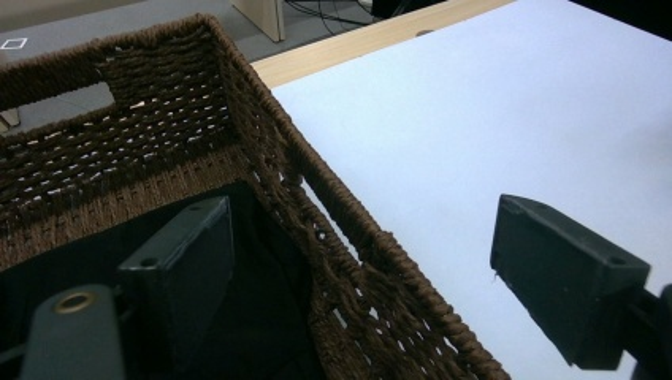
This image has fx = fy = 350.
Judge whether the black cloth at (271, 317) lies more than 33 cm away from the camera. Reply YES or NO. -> NO
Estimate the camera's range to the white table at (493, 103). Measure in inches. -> 15.7
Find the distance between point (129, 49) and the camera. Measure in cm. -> 25.1
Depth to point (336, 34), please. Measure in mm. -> 1788
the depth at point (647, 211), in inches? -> 11.9
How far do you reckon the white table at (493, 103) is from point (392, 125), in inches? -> 5.1
